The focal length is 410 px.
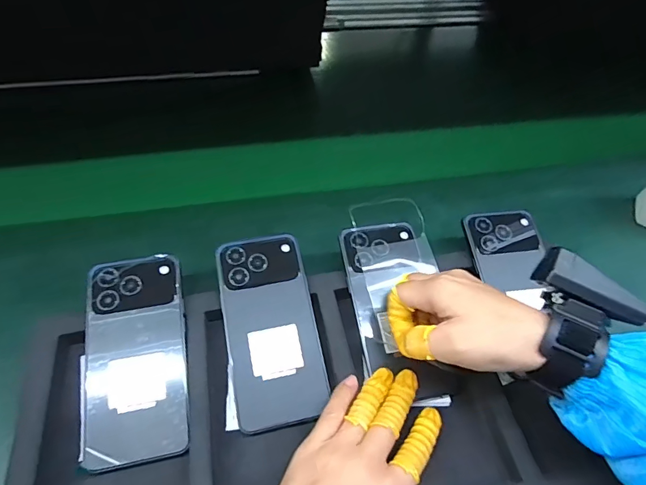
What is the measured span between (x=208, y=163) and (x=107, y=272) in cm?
27.3

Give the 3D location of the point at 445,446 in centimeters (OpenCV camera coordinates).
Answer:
(9.9, 16.4, 33.0)

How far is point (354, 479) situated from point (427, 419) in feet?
0.280

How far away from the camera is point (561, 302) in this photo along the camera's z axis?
0.927 feet

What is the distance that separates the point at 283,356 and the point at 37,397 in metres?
0.185

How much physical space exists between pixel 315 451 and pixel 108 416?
0.156 m

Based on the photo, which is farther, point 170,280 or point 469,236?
point 469,236

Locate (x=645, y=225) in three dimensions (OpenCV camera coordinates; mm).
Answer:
(382, -20, 486)

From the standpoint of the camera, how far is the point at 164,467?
11.82 inches

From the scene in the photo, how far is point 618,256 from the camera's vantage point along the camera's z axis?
459mm

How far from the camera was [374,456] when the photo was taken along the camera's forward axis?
270mm

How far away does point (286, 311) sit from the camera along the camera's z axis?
355 millimetres

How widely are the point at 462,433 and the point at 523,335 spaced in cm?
11.9

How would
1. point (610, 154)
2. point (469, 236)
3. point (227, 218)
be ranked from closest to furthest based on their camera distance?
point (469, 236) → point (227, 218) → point (610, 154)

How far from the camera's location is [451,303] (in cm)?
28.2

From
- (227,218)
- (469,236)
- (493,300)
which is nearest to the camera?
(493,300)

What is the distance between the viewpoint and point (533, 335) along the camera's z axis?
10.35 inches

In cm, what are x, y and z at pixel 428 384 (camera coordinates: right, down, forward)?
(9.0, 12.2, 35.2)

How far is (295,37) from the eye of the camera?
58.2 cm

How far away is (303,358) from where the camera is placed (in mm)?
340

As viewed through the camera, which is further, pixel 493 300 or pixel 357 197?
pixel 357 197

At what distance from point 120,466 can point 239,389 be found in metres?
0.096

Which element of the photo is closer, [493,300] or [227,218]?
[493,300]
